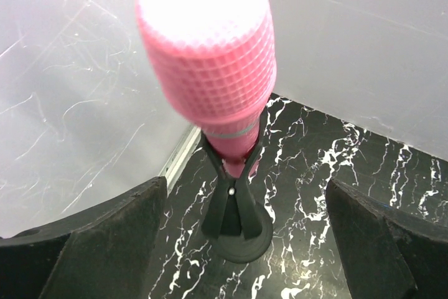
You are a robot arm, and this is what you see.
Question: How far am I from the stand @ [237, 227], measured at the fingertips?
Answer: 1.5 inches

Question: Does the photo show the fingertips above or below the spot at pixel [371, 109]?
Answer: below

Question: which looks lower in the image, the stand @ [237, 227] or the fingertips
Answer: the stand @ [237, 227]

